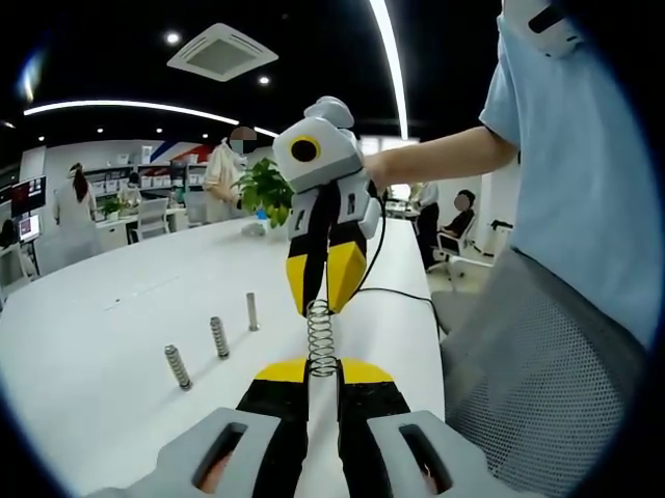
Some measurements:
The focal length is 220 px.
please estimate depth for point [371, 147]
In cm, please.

514.8 centimeters.

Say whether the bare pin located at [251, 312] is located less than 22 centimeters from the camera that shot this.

No.

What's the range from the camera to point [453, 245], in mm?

2333 millimeters.

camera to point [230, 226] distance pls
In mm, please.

1183 millimeters.

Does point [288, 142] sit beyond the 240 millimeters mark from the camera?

No.

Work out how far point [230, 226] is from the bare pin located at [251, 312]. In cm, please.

103.4 centimeters.

